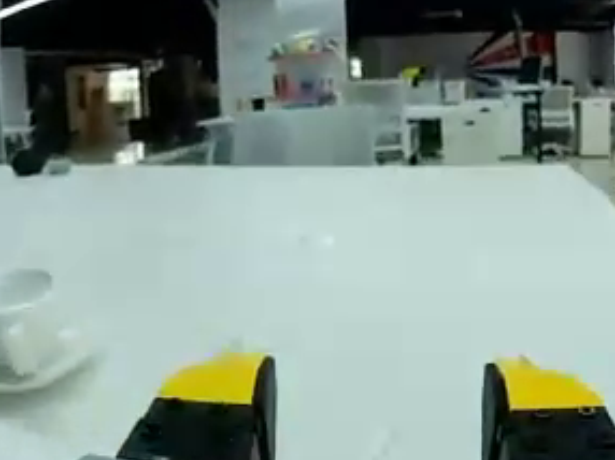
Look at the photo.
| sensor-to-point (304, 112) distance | 1.32 m |
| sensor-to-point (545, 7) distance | 4.35 m |
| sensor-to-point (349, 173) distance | 1.07 m |
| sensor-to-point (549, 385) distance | 0.09 m |
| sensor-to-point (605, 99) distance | 4.34 m |
